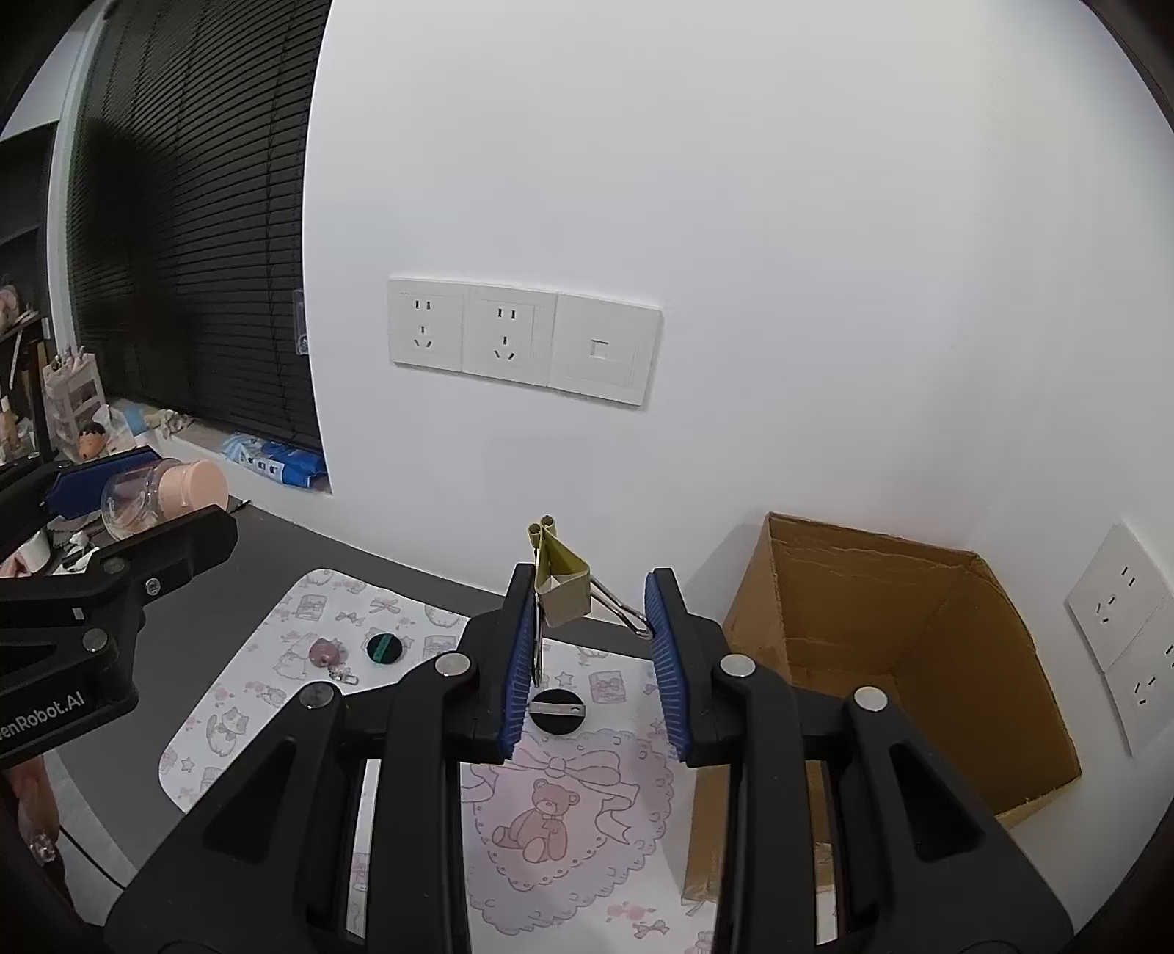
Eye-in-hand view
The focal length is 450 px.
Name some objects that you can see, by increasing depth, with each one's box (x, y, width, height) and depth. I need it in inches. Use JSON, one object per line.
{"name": "white wall socket", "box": [550, 294, 113, 111], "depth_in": 14.6}
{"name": "white wall socket", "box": [461, 286, 96, 100], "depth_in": 14.9}
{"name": "white wall socket", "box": [388, 279, 81, 92], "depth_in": 15.2}
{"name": "black round disc", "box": [531, 688, 54, 47], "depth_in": 15.7}
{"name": "pink keychain", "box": [307, 638, 39, 31], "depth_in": 16.0}
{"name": "black round disc", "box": [365, 633, 38, 31], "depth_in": 17.3}
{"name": "blue plastic package", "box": [222, 433, 105, 56], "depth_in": 21.2}

